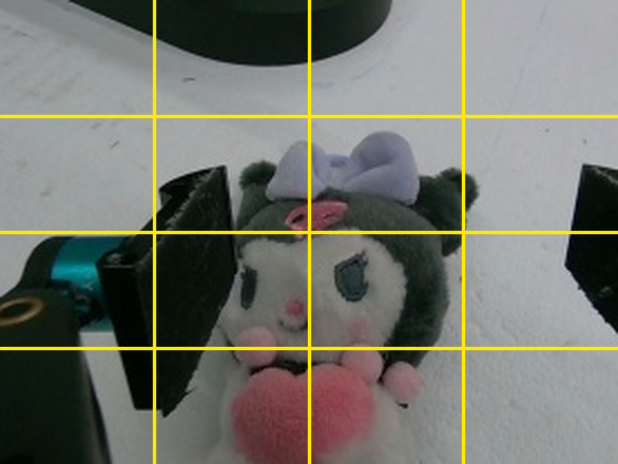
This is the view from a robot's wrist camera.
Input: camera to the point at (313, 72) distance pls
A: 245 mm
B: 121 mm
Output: A
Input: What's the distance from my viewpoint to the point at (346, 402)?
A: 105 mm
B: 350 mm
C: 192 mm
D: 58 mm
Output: A
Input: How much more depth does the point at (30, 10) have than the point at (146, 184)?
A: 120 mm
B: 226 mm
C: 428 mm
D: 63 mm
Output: D
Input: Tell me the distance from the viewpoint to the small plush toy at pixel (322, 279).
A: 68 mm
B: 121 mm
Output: B
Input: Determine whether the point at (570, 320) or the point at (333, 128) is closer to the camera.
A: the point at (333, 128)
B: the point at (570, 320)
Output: B
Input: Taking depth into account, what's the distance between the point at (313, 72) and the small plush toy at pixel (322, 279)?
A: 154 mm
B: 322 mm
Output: A
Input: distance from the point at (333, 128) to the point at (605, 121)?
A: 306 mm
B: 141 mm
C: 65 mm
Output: B
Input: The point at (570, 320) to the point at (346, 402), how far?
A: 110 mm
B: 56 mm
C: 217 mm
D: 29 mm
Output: A
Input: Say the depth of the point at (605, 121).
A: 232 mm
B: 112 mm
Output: A
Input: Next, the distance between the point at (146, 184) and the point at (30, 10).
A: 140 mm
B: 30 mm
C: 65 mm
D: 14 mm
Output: A
